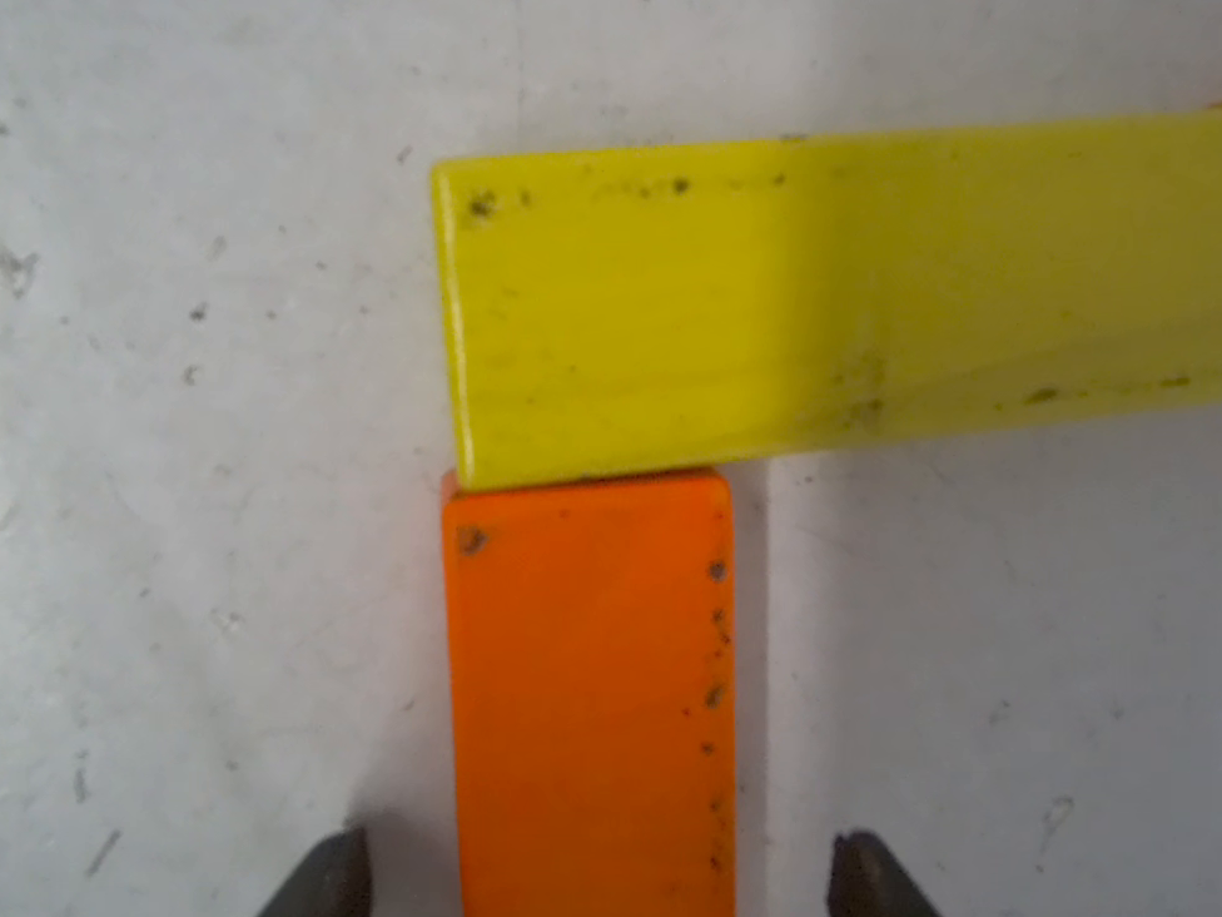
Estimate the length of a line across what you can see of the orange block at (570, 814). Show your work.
True span ≈ 2.8 cm
Edges: (457, 815), (734, 813)
Span in pixels = √((734 - 457)² + (815 - 813)²) = 277 px
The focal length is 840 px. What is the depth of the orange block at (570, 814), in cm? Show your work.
Distance from the camera = focal length · true span / span in pixels = 840 · 2.8 / 277 = 8.5 cm
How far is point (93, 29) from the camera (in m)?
0.08
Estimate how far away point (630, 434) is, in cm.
8.0
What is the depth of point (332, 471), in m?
0.09
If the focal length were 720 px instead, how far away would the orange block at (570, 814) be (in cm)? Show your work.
Distance from the camera = focal length · true span / span in pixels = 720 · 2.8 / 277 = 7.3 cm
